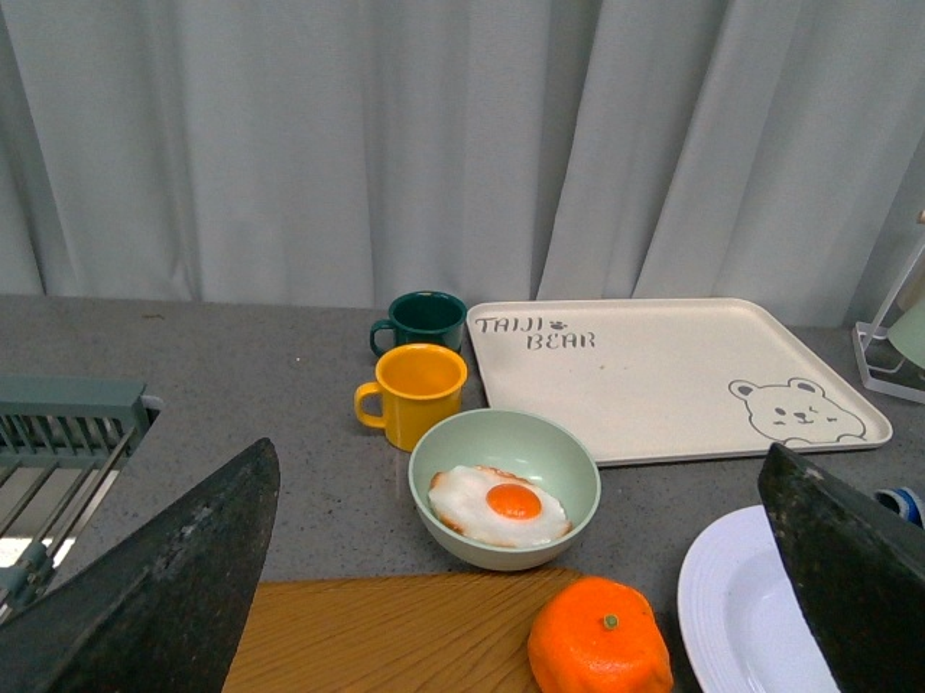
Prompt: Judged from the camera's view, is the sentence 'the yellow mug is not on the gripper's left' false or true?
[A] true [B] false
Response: B

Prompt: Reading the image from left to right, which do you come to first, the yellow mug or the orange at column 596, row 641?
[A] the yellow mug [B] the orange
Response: A

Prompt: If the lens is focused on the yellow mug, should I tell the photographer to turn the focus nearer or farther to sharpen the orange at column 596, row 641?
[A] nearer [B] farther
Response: A

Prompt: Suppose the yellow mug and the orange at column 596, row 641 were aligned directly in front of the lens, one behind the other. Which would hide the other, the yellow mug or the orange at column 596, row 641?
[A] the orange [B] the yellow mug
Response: A

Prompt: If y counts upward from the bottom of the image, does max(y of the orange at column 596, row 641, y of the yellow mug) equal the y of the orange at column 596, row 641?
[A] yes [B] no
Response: B

